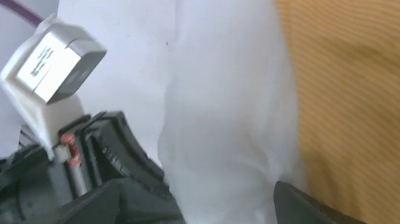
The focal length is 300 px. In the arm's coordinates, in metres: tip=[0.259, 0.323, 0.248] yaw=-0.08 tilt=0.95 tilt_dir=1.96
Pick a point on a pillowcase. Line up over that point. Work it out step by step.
Pillowcase: pixel (238, 112)
Where the gripper would land: (211, 183)
Error right in the picture ≈ 0.016 m
Error up in the picture ≈ 0.038 m
Picture right, in the arm's axes = (cos(yaw), sin(yaw)) = (cos(-0.08), sin(-0.08)) = (0.997, -0.080)
Picture up, in the arm's axes = (-sin(yaw), cos(yaw)) = (0.080, 0.997)
Move = error right · picture right + error up · picture up = 0.016 · (0.997, -0.080) + 0.038 · (0.080, 0.997) = (0.019, 0.037) m
Target = tip + move = (0.259, 0.323) + (0.019, 0.037) = (0.278, 0.360) m
Distance to move = √(0.019² + 0.037²) = 0.042 m
Lined up before the move (within 0.02 m)? 0.042 ≥ 0.02, so no
